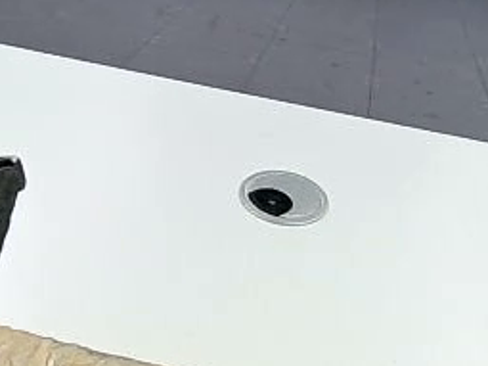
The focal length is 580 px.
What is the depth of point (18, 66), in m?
0.48
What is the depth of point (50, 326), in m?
0.27
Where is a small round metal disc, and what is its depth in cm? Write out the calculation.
Pixel: (280, 196)
Edge pixels: (242, 198), (326, 198)
Span in the image = 326 − 242 = 84 px
True span ≈ 5.5 cm
Depth = focal length × true span / span in the image = 580 × 5.5 / 84 = 38.0 cm
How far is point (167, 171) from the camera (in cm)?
38.2
